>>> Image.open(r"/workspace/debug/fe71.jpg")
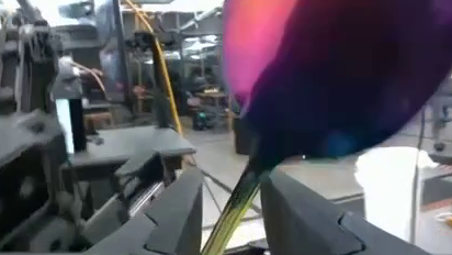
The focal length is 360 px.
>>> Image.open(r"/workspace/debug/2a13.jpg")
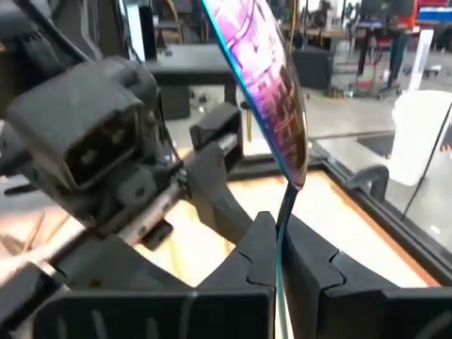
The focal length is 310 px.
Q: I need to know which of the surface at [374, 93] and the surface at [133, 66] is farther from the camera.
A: surface at [374, 93]
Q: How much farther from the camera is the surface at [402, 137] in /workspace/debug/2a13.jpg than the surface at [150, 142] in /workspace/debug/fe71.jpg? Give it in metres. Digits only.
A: 0.95
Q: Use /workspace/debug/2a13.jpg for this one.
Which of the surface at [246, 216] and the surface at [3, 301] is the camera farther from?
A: surface at [246, 216]
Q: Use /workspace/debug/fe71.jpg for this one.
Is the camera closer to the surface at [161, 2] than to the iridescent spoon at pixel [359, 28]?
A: no
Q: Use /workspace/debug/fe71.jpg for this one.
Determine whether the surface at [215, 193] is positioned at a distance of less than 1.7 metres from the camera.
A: no
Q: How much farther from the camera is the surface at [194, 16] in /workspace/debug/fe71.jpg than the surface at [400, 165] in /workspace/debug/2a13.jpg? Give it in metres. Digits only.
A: 3.08
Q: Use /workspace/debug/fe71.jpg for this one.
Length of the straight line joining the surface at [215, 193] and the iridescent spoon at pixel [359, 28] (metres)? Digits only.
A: 3.56
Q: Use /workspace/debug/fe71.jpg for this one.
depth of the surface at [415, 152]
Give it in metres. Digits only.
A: 2.32
